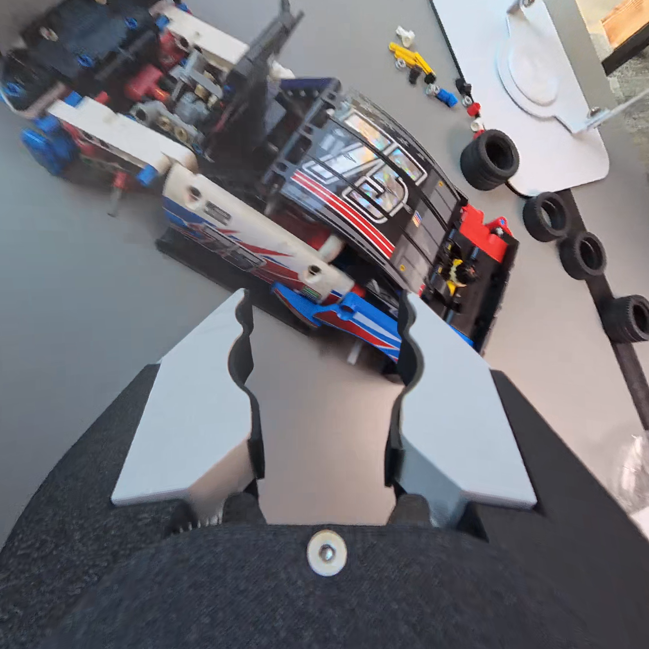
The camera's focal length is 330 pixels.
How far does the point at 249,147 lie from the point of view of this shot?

15.8 cm

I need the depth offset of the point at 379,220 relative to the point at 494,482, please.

8.7 cm

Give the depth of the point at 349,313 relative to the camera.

16.8 cm

